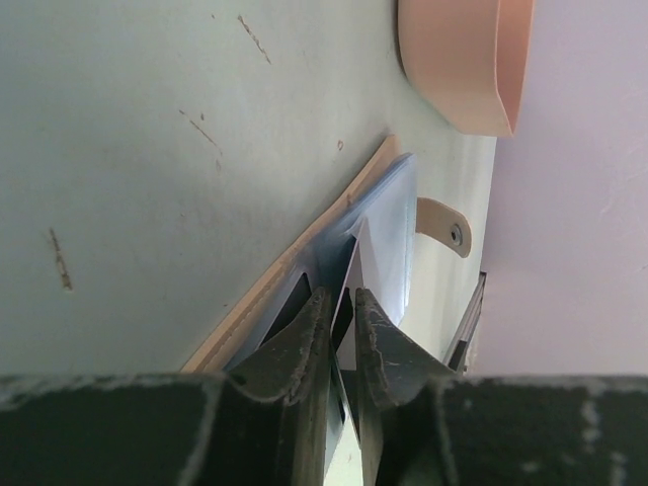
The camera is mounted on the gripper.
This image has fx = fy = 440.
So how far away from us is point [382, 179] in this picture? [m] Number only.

0.182

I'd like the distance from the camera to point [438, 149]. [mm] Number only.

294

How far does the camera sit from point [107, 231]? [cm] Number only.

7.9

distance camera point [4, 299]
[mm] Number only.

65

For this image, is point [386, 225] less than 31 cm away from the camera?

Yes

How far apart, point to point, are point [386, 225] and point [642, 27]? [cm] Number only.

59.7

